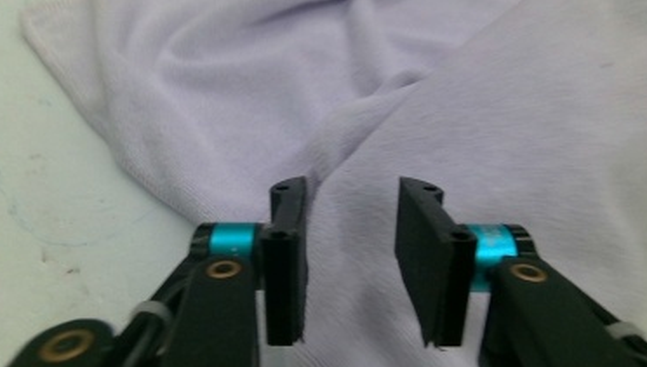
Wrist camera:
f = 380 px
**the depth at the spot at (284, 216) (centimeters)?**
8.3 centimeters.

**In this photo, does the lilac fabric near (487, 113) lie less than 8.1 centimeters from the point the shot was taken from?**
No.

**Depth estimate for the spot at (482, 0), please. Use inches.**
10.7 inches.

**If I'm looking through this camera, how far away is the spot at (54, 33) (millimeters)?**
222 millimeters.

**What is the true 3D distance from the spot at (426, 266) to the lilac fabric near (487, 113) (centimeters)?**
10.6 centimeters.

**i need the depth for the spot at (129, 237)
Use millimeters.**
164 millimeters.

